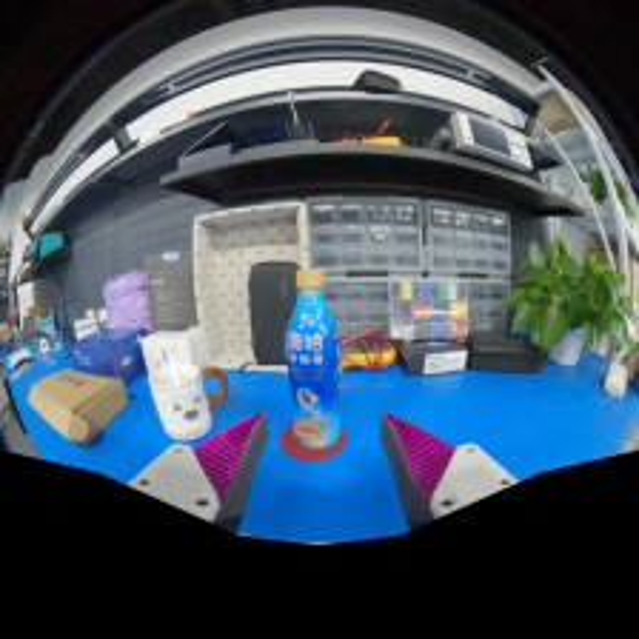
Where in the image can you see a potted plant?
(571, 295)

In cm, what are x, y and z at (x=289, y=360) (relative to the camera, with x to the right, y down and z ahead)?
(-3.4, 4.6, 26.4)

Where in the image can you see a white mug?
[181,380]

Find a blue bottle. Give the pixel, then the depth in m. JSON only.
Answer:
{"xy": [315, 358], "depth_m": 0.249}

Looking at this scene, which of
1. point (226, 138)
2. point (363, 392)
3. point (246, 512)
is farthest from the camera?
point (226, 138)

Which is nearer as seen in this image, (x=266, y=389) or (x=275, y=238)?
(x=266, y=389)

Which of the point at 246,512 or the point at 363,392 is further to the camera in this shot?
the point at 363,392

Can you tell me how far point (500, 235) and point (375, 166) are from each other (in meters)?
0.386

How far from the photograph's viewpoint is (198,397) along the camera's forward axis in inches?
11.58

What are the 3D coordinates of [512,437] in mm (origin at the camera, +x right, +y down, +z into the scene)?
(279, 175, 245)

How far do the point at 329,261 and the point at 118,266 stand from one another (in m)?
0.919

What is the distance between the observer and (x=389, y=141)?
40.8 centimetres

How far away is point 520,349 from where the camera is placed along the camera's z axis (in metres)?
0.407

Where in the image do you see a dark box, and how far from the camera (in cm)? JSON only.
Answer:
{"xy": [503, 352], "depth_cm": 42.2}

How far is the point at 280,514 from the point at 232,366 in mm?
387

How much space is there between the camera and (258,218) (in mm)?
507

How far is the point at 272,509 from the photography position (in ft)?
0.643

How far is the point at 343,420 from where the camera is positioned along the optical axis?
1.156 ft

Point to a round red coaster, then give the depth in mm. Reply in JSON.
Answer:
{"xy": [312, 452], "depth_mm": 283}

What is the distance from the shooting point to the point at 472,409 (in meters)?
0.339

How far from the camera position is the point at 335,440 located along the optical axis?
29.9 cm

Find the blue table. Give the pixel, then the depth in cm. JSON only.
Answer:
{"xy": [486, 415], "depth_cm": 31.5}

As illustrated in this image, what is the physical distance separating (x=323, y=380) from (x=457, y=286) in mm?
432
